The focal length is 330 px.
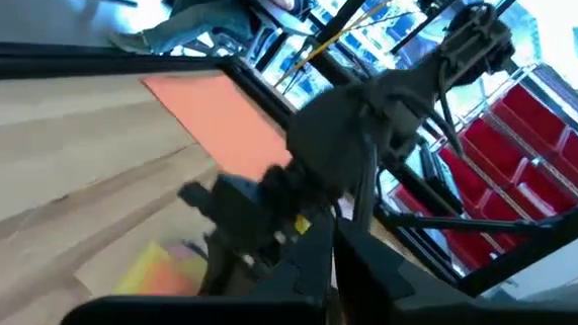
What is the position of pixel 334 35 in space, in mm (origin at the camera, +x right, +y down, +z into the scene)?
(151, -417, 1092)

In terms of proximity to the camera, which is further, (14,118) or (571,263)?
(571,263)

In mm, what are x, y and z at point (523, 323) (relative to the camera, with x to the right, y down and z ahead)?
(25, 17, 33)

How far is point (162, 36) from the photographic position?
240.3 centimetres

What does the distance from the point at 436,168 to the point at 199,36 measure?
1965mm

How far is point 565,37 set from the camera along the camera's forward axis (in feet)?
8.94

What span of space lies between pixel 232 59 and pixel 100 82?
41.4 cm

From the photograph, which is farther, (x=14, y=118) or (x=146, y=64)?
(x=146, y=64)

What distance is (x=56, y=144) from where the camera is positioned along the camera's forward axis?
331 mm

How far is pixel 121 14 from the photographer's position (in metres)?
2.64

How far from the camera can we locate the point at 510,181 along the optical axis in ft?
10.60

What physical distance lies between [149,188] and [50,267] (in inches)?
5.46

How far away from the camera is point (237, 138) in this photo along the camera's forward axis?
606mm

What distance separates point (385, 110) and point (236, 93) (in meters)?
0.55

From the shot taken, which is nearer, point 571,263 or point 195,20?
point 195,20

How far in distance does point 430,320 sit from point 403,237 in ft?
2.59

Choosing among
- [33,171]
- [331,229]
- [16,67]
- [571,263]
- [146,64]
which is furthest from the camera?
[571,263]

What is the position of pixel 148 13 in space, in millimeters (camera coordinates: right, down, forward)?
(-1274, -1346, 3006)

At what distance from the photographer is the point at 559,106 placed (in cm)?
297.7

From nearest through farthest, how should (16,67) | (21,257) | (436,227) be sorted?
(21,257) < (16,67) < (436,227)

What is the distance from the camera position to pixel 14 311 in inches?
8.44

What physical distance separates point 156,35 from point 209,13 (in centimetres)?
42.8

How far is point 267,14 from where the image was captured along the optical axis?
2216 mm
